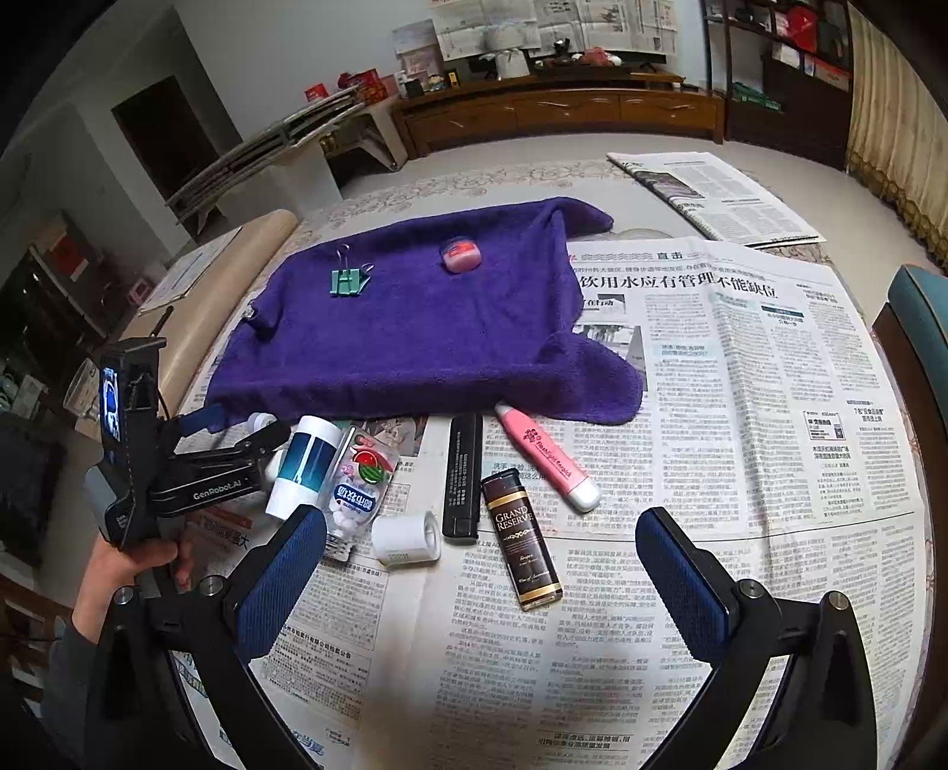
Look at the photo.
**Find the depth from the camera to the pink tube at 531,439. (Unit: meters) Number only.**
0.212

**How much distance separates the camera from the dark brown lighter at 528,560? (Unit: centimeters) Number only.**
17.7

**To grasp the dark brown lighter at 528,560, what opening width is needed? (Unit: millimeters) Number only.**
23

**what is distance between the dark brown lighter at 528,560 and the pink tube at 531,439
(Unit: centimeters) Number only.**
7.0

